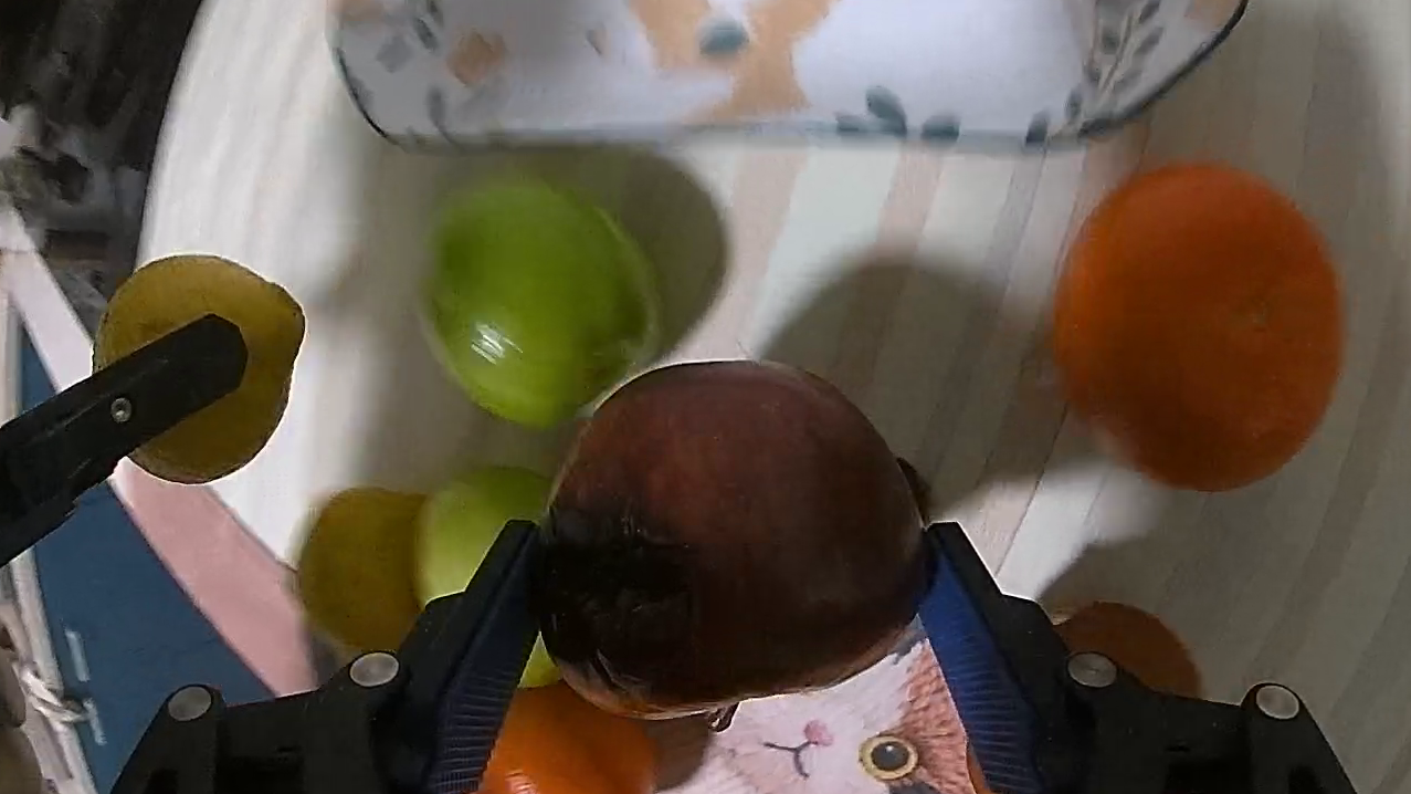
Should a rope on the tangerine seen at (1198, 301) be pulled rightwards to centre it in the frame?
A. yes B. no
B
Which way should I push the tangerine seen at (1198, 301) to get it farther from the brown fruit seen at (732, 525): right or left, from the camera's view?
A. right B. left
A
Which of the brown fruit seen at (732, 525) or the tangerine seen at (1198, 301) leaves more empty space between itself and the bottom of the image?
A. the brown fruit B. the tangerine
B
